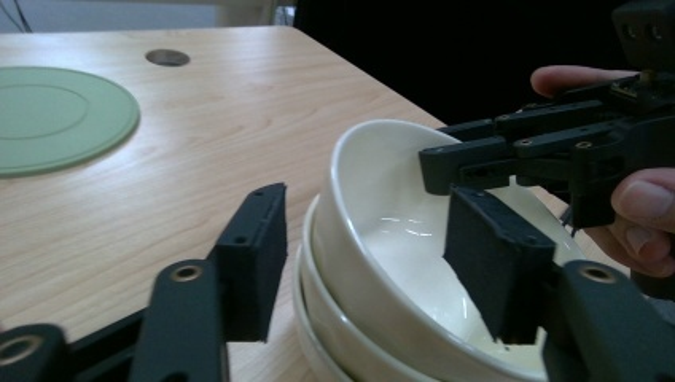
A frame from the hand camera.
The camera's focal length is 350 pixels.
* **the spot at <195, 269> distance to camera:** 67 mm
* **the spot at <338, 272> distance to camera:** 116 mm
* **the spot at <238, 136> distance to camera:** 329 mm
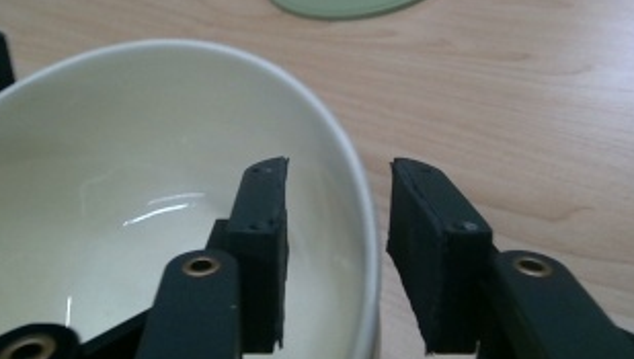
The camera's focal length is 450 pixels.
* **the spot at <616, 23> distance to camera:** 268 mm
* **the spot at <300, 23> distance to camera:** 327 mm
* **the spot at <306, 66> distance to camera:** 294 mm
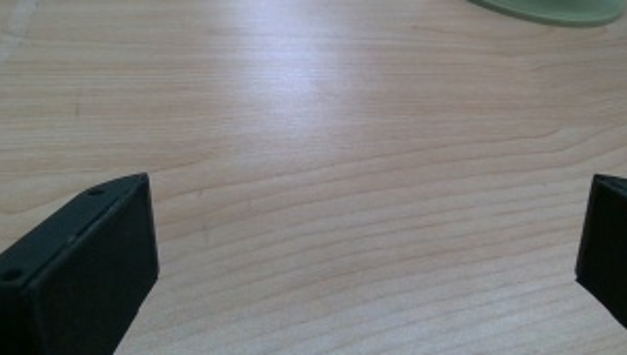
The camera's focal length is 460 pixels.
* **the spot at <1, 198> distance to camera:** 149 mm
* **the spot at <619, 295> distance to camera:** 83 mm
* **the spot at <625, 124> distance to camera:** 220 mm
